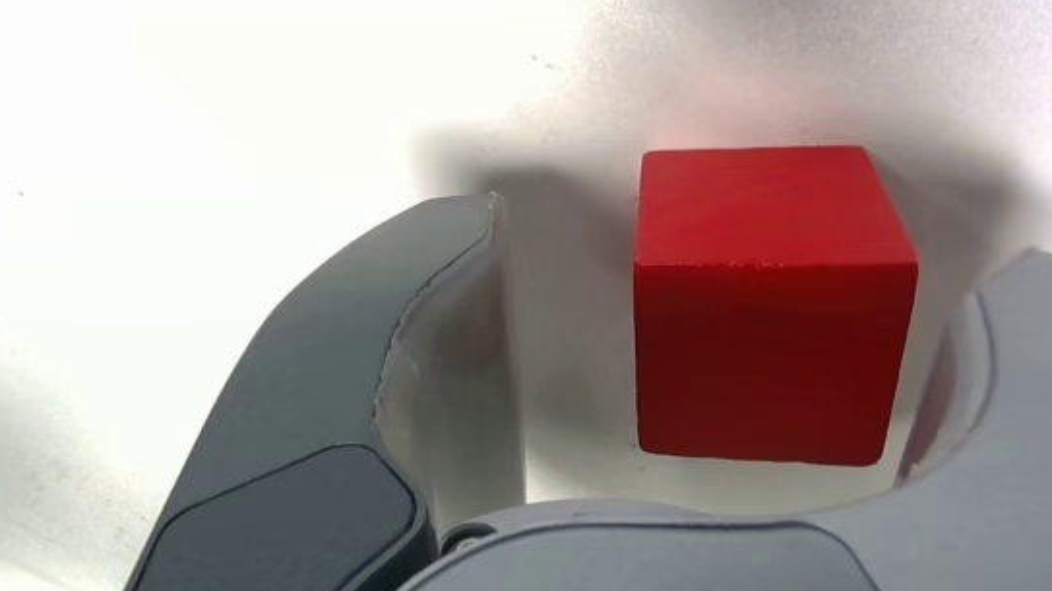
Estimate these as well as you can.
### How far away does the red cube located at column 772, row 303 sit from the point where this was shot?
11.1 centimetres

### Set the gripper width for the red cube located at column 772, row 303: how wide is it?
3.9 centimetres

